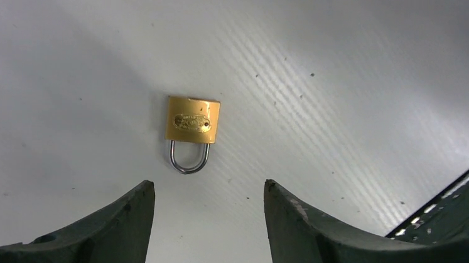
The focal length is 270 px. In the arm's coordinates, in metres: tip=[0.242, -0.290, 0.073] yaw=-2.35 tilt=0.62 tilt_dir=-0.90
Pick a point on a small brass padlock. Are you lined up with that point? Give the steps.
Small brass padlock: pixel (191, 112)
Going straight down, the gripper lands at: (202, 154)
Error right in the picture ≈ -0.008 m
Error up in the picture ≈ 0.033 m
Picture right, in the arm's axes = (cos(yaw), sin(yaw)) = (cos(-2.35), sin(-2.35)) = (-0.703, -0.711)
Picture up, in the arm's axes = (-sin(yaw), cos(yaw)) = (0.711, -0.703)
Move = error right × picture right + error up × picture up = -0.008 × (-0.703, -0.711) + 0.033 × (0.711, -0.703) = (0.029, -0.018) m
New position = tip + move = (0.242, -0.290) + (0.029, -0.018) = (0.271, -0.308) m
Length of the move = √(0.029² + (-0.018)²) = 0.034 m
Lined up (within 0.02 m)? 0.034 ≥ 0.02, so no
